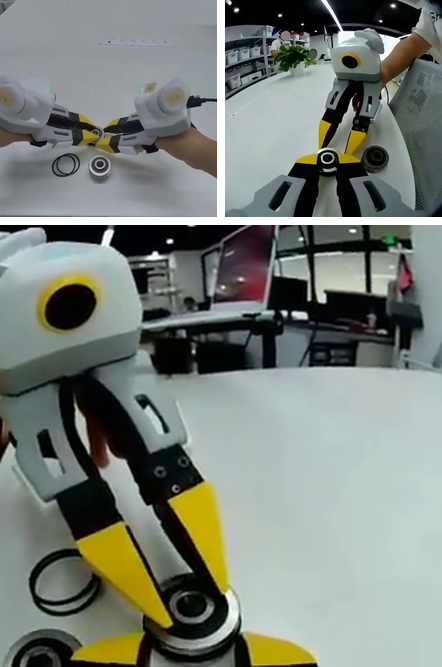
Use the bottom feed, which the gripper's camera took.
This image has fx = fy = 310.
What's the camera depth reading for pixel 364,579, in cm? Tell me briefly. I'd say 14.6 cm.
Pixel 194,615 closer than pixel 226,316? yes
Estimate the distance from the camera to pixel 175,663. I need it in cm. Tell me briefly. Looks like 10.6 cm.
Can you tell how far pixel 282,424 is from the camera, in cm? Tell me briefly. Close to 33.6 cm.
